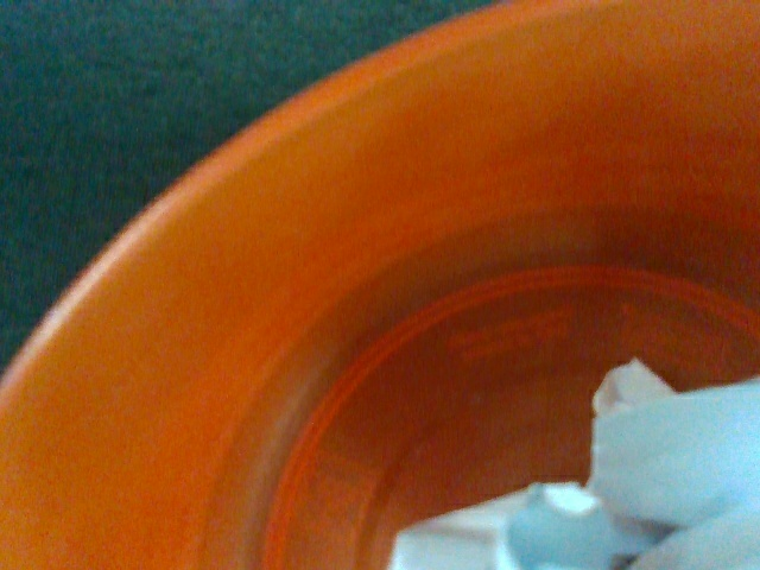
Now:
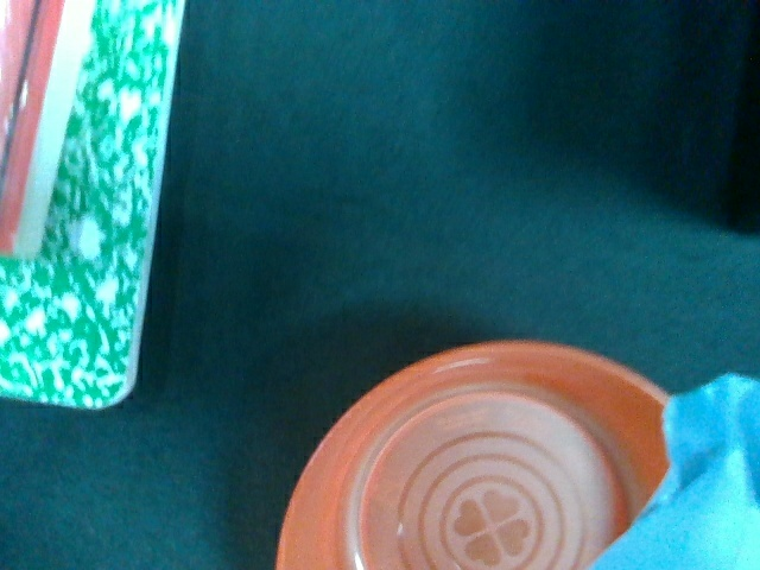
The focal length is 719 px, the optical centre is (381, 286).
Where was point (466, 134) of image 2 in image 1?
out of view
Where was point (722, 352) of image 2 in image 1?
out of view
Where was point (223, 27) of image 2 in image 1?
out of view
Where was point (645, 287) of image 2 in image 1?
out of view
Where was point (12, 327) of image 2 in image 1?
out of view
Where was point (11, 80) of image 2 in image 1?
out of view
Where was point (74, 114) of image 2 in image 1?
out of view
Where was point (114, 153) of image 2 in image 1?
out of view
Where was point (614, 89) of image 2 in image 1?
out of view
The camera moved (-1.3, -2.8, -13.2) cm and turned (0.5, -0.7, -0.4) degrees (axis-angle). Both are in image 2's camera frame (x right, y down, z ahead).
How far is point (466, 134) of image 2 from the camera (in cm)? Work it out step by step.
In image 1: out of view, so can't triangulate
Depth by eye ≈ 22.6 cm
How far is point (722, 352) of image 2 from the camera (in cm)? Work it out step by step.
In image 1: out of view, so can't triangulate
Depth by eye ≈ 22.5 cm
